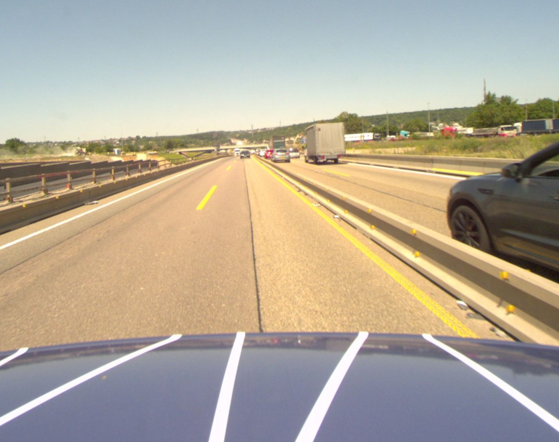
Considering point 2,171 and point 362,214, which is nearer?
point 362,214

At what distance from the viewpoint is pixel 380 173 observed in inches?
784

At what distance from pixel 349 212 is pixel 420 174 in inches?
485

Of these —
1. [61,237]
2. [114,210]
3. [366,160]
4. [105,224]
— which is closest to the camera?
[61,237]

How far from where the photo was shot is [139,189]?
626 inches

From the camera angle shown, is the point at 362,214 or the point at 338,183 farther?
the point at 338,183

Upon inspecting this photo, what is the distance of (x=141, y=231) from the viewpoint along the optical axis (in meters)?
7.48

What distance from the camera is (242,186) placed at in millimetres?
15187

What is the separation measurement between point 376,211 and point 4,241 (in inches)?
327

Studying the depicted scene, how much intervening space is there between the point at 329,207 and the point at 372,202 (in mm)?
2360

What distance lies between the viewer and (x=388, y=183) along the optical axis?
15245mm

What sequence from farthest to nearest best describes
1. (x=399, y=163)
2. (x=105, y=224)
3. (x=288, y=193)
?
(x=399, y=163) > (x=288, y=193) > (x=105, y=224)

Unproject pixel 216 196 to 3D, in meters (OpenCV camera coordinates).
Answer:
(-2.20, -0.87, 12.55)

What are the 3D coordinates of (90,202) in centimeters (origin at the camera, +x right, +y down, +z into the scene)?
(-634, -60, 1166)

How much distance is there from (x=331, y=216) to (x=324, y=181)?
8.74 meters

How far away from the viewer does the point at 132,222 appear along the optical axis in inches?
330

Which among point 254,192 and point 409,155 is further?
point 409,155

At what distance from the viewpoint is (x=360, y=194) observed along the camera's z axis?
12309mm

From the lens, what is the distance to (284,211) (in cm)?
942

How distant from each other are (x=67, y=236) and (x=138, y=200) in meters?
5.00

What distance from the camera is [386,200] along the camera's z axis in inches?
438

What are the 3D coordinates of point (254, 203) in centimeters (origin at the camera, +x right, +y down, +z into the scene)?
(-77, -53, 1083)

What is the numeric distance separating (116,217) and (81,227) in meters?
1.03
